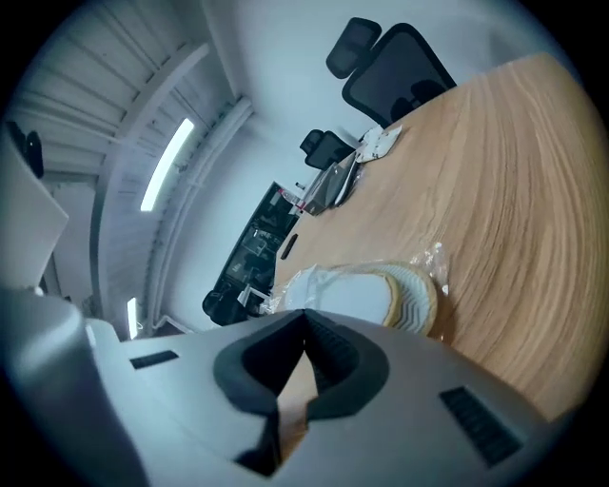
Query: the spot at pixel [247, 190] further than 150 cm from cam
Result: yes
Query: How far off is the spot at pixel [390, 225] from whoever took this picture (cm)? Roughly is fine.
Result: Somewhere near 20 cm.
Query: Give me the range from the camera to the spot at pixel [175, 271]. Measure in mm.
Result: It's 2821 mm away.
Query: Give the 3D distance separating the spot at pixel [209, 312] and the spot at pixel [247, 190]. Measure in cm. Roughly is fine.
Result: Roughly 232 cm in a straight line.
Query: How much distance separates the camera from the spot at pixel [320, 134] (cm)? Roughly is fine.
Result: It's about 148 cm away.
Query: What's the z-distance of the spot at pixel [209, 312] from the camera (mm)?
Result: About 1197 mm.
